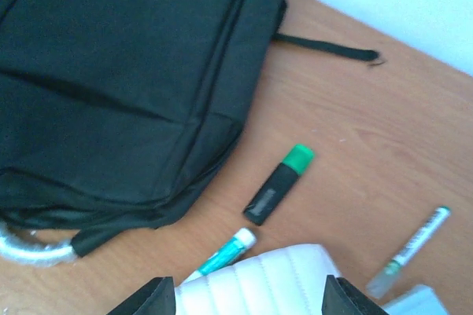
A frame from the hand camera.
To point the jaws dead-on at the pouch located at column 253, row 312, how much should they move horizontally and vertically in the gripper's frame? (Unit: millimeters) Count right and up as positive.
(3, -124)
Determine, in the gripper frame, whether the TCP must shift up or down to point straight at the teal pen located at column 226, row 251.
down
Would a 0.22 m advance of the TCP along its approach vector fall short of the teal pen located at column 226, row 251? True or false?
false
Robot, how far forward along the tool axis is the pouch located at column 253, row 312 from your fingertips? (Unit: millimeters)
104
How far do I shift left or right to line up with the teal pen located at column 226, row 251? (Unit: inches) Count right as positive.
-0.9
